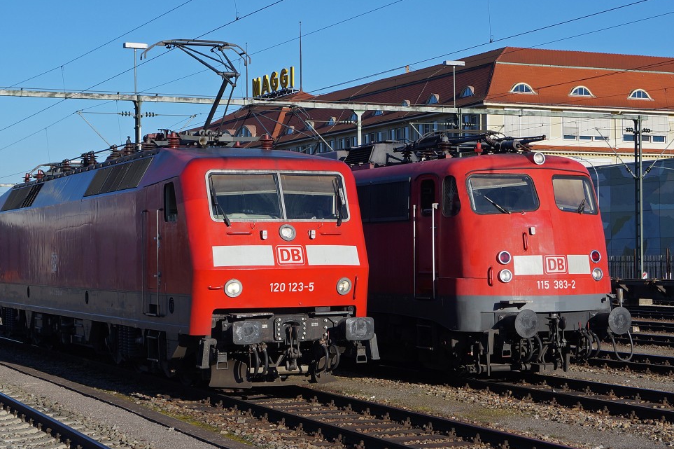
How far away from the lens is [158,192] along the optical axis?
1356 centimetres

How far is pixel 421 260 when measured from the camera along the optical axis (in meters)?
15.1

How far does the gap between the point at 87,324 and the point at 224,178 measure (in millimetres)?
5547

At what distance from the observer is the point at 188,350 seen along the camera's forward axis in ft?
43.2

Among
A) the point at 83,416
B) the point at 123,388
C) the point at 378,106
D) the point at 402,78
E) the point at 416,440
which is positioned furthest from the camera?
the point at 402,78

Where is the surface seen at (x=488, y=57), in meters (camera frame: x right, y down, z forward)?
(10.60, -11.73, 69.15)

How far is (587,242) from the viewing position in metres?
14.8

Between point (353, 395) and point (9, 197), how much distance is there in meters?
12.1

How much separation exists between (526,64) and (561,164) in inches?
2145

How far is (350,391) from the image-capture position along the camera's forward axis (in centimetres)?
1445

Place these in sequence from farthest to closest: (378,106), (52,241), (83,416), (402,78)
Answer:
1. (402,78)
2. (378,106)
3. (52,241)
4. (83,416)

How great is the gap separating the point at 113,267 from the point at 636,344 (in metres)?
11.0

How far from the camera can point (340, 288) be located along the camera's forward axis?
13282 millimetres

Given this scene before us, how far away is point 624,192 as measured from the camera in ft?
154

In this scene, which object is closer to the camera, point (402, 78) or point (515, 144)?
point (515, 144)

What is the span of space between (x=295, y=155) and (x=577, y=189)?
449 cm

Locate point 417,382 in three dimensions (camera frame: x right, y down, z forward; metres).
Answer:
(1.25, 2.46, 15.34)

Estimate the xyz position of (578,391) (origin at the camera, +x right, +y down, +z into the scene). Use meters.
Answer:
(3.38, 2.34, 13.83)

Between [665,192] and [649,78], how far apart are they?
2799 centimetres

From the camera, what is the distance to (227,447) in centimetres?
1018

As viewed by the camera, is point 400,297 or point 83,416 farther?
point 400,297

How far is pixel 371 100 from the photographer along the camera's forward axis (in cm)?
7424
